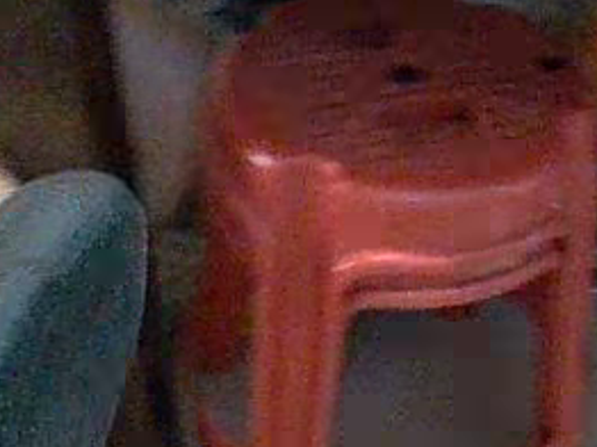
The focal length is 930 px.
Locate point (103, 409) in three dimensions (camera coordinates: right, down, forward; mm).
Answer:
(-18, 18, 92)

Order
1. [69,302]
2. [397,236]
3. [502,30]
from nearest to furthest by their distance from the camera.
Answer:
[69,302] < [397,236] < [502,30]

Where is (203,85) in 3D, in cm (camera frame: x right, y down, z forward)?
(-8.0, -11.9, 81.0)

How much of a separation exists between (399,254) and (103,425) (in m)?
0.531

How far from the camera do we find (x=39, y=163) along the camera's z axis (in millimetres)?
639

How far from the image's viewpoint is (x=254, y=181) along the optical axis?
63.8 centimetres

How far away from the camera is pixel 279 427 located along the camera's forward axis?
74.0cm

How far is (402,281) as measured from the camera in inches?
24.61

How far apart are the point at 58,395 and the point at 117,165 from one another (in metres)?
0.594

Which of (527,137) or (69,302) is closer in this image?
(69,302)

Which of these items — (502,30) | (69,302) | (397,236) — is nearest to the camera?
(69,302)

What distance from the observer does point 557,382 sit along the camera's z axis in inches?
30.56

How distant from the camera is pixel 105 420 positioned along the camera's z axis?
3.67 inches

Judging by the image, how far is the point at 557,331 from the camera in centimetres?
74.1

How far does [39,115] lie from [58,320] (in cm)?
55.7

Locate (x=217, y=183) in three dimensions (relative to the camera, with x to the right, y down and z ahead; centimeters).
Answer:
(-5.8, -3.0, 69.3)

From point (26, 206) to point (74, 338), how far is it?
0.016m

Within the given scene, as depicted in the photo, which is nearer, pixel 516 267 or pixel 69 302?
pixel 69 302

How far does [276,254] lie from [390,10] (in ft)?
0.858

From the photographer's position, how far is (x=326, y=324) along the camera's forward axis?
0.655m

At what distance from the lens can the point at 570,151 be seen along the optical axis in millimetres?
650

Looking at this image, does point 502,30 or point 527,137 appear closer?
point 527,137

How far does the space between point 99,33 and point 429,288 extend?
27.1 cm
